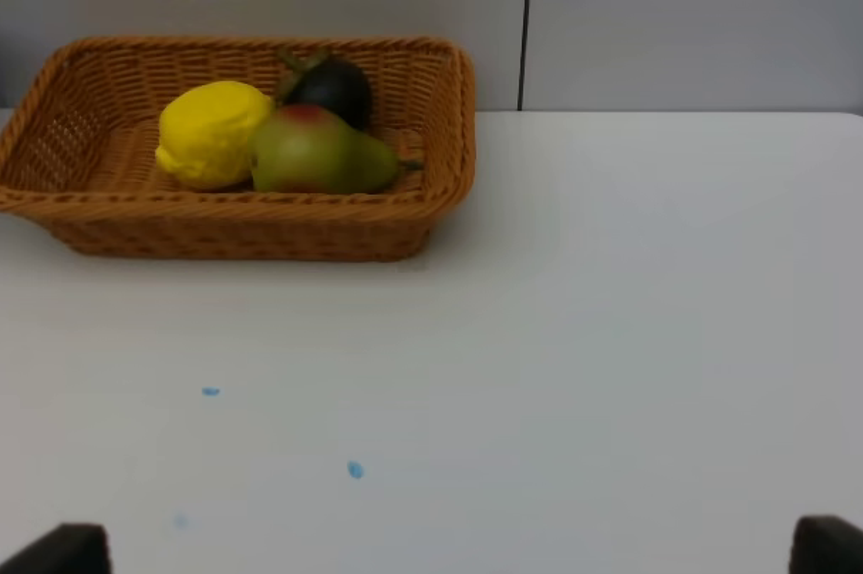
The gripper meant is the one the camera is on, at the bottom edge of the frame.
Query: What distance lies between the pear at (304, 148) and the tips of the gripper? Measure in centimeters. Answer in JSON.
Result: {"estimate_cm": 42.3}
